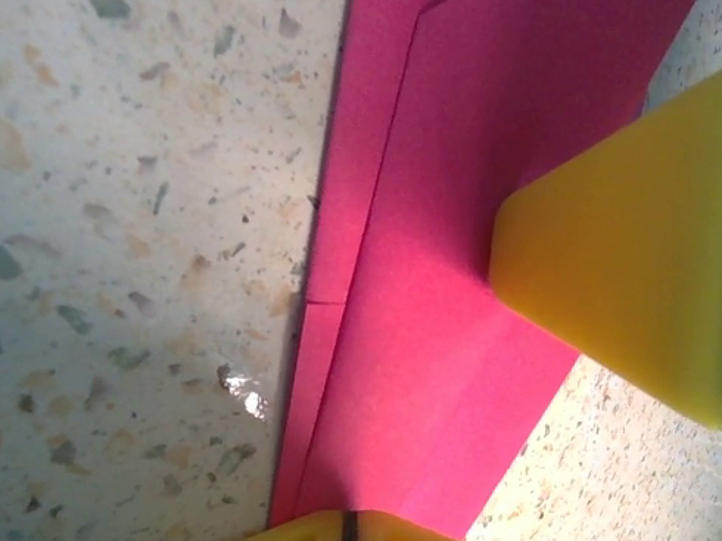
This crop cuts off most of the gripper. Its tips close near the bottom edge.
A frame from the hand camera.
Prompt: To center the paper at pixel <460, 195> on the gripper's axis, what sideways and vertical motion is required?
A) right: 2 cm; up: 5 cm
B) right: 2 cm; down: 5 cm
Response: A

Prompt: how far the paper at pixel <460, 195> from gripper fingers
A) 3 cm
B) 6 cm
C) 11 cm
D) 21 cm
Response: B

